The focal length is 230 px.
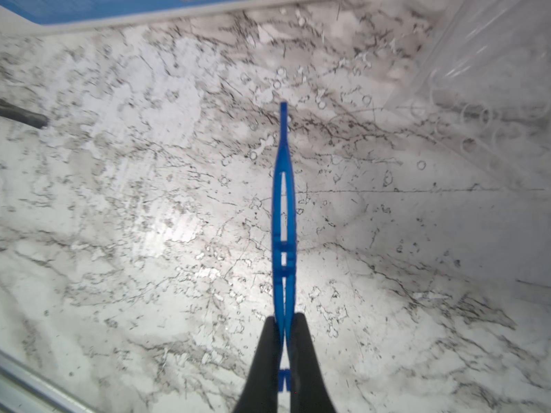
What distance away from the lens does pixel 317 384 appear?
0.207 ft

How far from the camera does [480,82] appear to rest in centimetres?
13.9

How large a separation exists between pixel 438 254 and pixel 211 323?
0.546ft

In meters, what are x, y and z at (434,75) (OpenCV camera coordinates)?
(0.100, -0.077, 0.141)

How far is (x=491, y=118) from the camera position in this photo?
0.140m

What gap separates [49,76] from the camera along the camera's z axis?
17.0cm

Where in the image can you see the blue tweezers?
(283, 200)

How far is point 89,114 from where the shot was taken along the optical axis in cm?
17.0

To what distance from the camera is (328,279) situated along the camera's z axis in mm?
163

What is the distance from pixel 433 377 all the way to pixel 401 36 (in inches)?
8.47

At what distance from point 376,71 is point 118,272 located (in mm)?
228

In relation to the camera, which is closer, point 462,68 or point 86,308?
point 462,68

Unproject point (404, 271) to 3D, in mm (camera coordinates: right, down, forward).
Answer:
(88, 41, 157)

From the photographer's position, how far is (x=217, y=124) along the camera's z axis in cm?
16.0

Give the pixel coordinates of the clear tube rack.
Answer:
[531, 89]

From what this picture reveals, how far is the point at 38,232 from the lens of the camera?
0.605ft

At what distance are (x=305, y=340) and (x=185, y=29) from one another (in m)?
0.188
